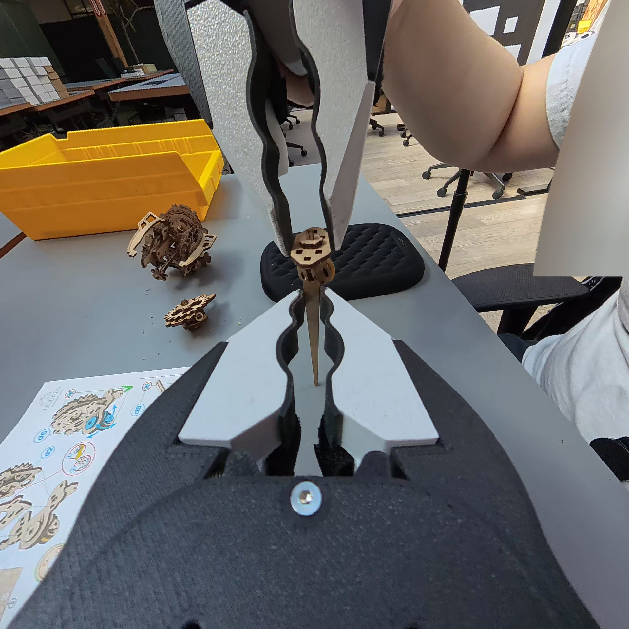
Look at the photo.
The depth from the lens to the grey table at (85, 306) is 297 millimeters.
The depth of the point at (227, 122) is 115 millimeters.
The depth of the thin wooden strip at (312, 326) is 155 millimeters.
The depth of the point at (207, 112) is 116 millimeters.
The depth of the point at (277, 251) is 320 millimeters.
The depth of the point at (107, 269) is 346 millimeters.
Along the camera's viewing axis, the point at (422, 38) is 195 millimeters out.
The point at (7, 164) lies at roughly 397 millimeters from the camera.
